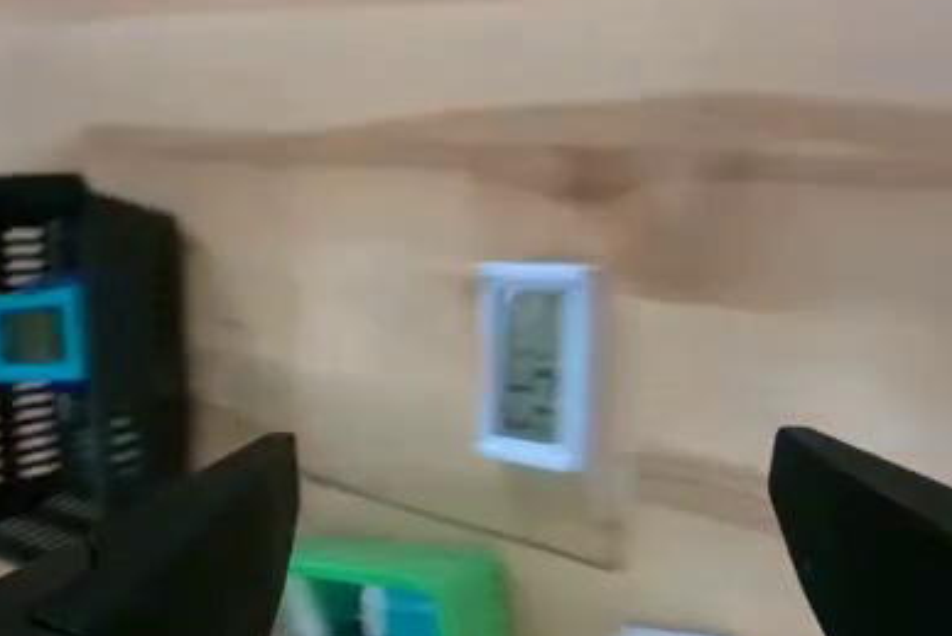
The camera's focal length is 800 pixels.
(1) How much more must the gripper move forward for its fingers to be level with the white clock at (536, 298)?
A. 6.8 cm B. 14.3 cm C. 3.2 cm
Solution: B
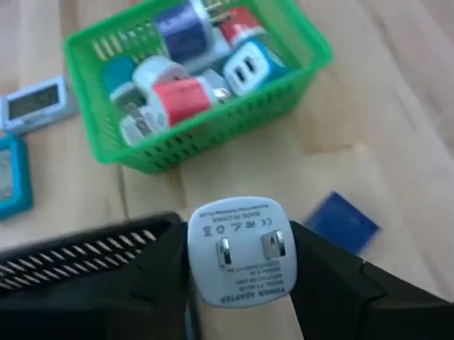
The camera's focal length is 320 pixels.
(2) How much more must the gripper move forward for its fingers to be level with the bright green slatted plastic tray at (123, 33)?
A. 29.5 cm B. 55.2 cm C. 103.4 cm D. 15.7 cm
Solution: D
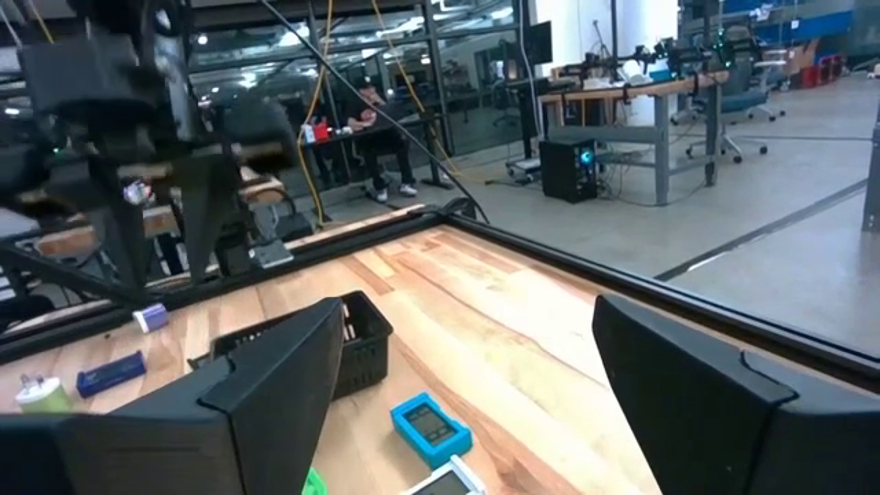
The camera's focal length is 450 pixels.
(3) How much more must the gripper move forward for its fingers to be level with the blue clock at (437, 437)?
A. 15.7 cm B. 32.9 cm
Solution: A
